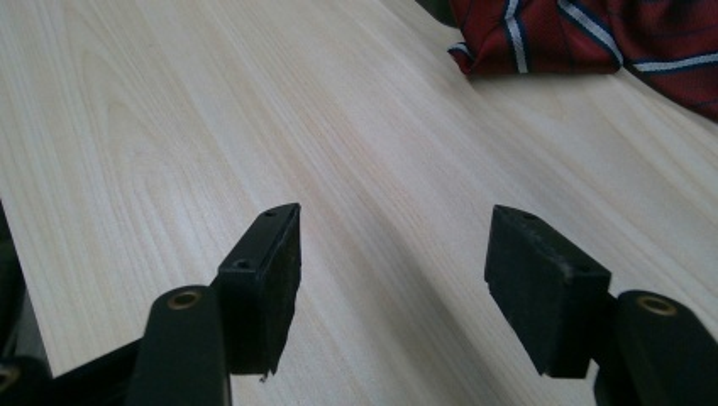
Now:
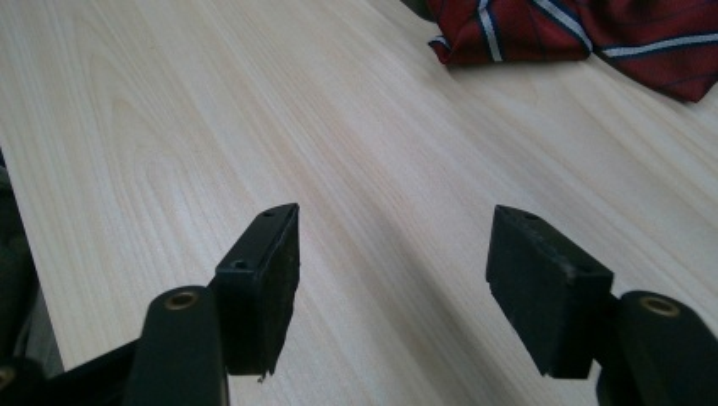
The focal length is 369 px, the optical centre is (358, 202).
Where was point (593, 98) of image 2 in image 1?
[622, 115]
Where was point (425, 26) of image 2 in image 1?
[444, 31]
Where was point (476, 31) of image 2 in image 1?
[503, 40]
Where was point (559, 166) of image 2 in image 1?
[586, 187]
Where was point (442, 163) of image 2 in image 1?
[463, 180]
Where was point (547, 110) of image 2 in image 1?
[574, 127]
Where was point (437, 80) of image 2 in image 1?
[457, 90]
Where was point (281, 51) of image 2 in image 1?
[290, 54]
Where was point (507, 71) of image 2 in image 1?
[532, 84]
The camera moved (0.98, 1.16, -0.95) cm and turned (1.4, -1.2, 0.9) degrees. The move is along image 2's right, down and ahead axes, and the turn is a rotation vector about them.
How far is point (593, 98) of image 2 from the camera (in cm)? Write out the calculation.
Same point in image 1: (622, 115)
Lens distortion: small
Corrected for the turn = (622, 115) rotated by (-1.4, 1.2, -0.9) degrees = (631, 119)
Parallax in x = 631 − 593 = 38 px
Pixels from centre = 631 − 358 = 273 px
Depth = (focal length × move right − pixels from centre × move ahead) ÷ parallax = (369 × 0.98 − 273 × (-0.95)) ÷ 38 = (361.62 − (-259.35)) ÷ 38 = 620.97 ÷ 38 = 16.3 cm
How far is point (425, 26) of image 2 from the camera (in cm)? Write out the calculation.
Same point in image 1: (444, 31)
Lens distortion: small
Corrected for the turn = (444, 31) rotated by (-1.4, 1.2, -0.9) degrees = (449, 40)
Parallax in x = 449 − 425 = 24 px
Pixels from centre = 449 − 358 = 91 px
Depth = (focal length × move right − pixels from centre × move ahead) ÷ parallax = (369 × 0.98 − 91 × (-0.95)) ÷ 24 = (361.62 − (-86.45)) ÷ 24 = 448.07 ÷ 24 = 18.7 cm
